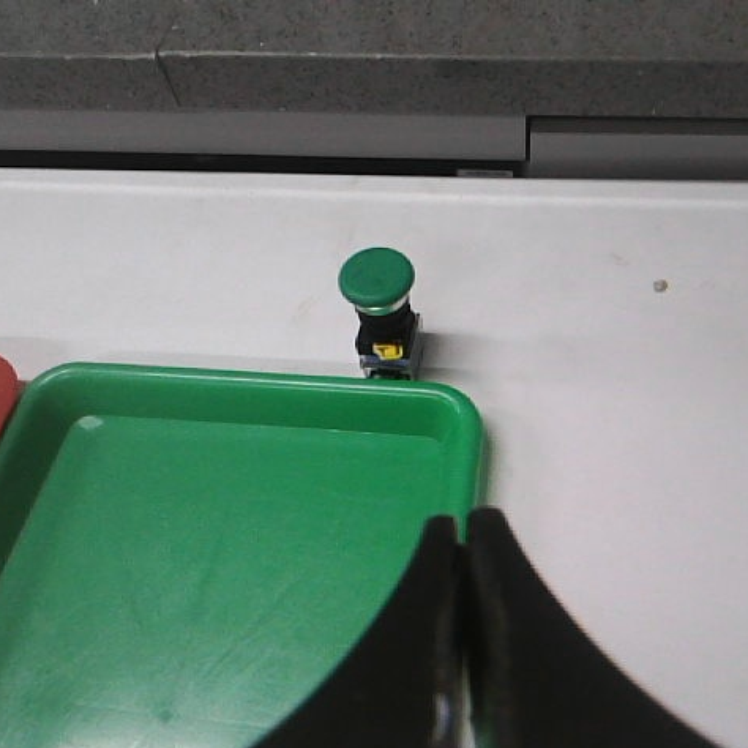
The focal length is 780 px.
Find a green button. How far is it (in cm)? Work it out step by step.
Pixel: (376, 276)
Endpoints: (340, 277), (414, 277)
Apparent size = 414 - 340 = 74 px
Real size: about 3.7 cm
Depth = focal length * real size / apparent size = 780 * 3.7 / 74 = 39.0 cm
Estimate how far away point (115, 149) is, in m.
0.552
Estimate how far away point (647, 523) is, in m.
0.386
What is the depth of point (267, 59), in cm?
46.9
